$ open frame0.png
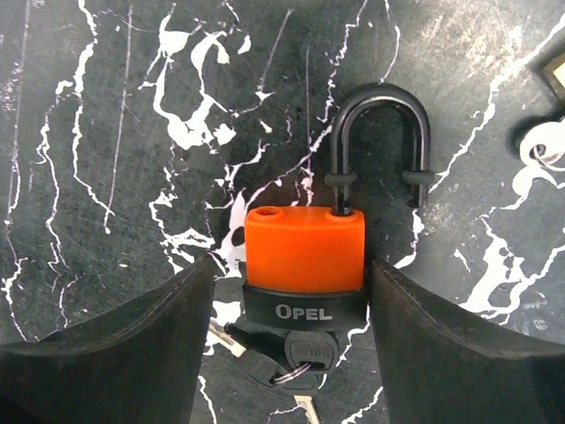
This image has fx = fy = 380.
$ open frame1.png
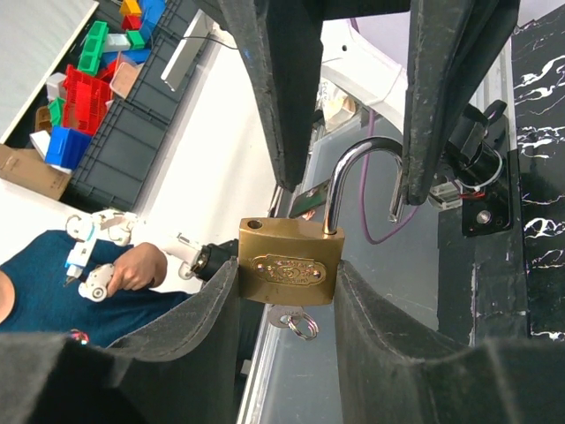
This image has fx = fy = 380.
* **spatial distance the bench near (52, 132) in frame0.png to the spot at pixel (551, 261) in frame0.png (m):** 0.195
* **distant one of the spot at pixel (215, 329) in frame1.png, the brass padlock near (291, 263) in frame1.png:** brass padlock near (291, 263) in frame1.png
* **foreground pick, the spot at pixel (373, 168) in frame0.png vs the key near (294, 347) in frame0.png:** spot at pixel (373, 168) in frame0.png
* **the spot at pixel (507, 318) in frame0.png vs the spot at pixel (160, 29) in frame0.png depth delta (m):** 0.026
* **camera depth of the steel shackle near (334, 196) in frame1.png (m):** 0.130
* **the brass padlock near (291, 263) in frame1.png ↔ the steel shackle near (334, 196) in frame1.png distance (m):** 0.029
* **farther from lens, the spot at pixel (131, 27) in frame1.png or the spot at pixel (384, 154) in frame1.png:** spot at pixel (131, 27) in frame1.png
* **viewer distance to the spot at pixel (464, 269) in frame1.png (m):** 0.521
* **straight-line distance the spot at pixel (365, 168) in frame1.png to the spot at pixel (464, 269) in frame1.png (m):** 0.349
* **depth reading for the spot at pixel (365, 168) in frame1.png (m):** 0.815
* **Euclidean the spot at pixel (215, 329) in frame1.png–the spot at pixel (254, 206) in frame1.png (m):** 2.572
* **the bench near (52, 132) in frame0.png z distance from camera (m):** 0.148
